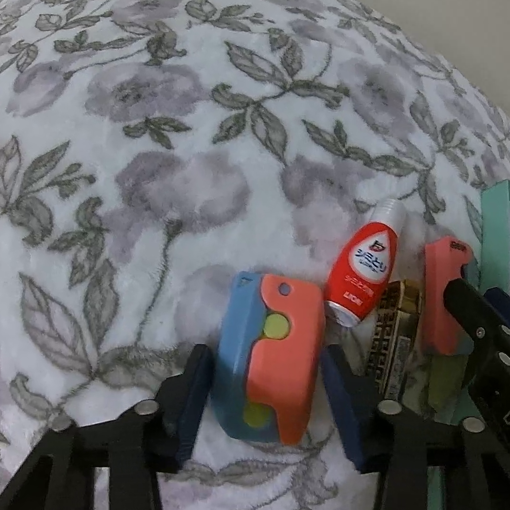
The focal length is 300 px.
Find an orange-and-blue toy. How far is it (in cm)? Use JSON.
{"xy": [272, 331], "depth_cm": 11.5}
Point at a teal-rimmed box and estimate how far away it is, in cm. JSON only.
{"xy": [506, 249], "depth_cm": 15.5}
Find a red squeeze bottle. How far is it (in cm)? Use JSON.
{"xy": [360, 275], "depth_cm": 13.1}
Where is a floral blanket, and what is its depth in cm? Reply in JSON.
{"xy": [126, 128], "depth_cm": 13.4}
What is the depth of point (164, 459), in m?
0.064
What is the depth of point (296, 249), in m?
0.145
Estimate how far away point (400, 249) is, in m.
0.162
